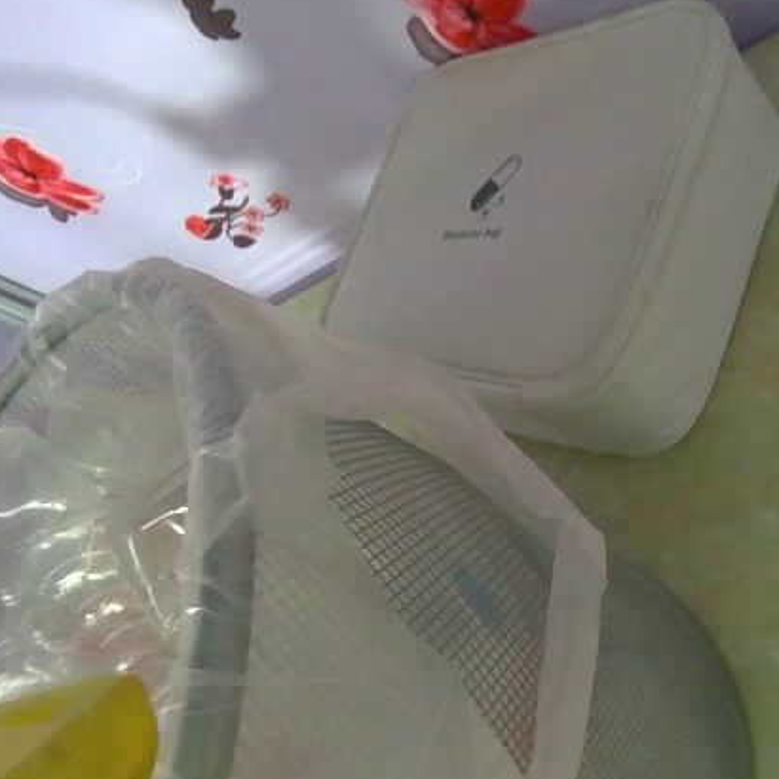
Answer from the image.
the white box at pixel 576,185 side relative to gripper (left/right): right
the white box at pixel 576,185 forward offset from the jaw tips along the gripper's axis (centimeters): 33.2
the white box at pixel 576,185 above/below tool axis (wrist cam) (centimeters; count up as positive): +1.9
